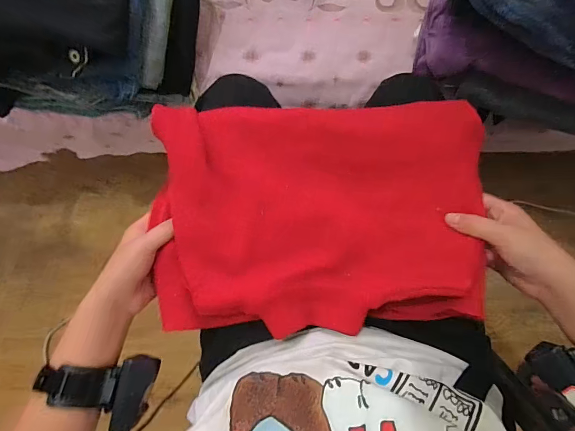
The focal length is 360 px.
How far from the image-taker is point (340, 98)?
60.6 cm

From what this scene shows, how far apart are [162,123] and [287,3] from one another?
1.173 feet

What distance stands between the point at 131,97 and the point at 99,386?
36.6 cm

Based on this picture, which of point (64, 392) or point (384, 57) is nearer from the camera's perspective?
point (64, 392)

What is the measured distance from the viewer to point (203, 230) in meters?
0.407

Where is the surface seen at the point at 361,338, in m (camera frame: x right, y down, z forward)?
(0.081, 0.134, 0.389)

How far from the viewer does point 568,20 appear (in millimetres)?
372

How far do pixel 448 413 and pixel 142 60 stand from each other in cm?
55.2

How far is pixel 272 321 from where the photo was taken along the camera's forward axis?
0.394 metres

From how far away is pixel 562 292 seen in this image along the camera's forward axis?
1.006ft

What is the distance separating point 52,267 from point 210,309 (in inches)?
34.67

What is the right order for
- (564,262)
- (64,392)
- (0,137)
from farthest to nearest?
(0,137) → (64,392) → (564,262)

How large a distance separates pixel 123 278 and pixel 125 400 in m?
0.119

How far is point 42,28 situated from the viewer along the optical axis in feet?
1.678

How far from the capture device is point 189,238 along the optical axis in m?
0.401

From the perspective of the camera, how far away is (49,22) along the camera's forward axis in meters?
0.508

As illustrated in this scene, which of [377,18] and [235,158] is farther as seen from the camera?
[377,18]

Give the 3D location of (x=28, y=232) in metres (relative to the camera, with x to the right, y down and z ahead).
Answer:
(-0.687, 0.044, 1.029)

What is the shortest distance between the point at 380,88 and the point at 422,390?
39.7 cm

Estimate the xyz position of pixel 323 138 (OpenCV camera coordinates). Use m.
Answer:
(0.044, -0.092, 0.431)

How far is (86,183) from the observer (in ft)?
3.251

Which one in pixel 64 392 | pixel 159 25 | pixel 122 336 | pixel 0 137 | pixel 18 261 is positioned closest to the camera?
pixel 64 392
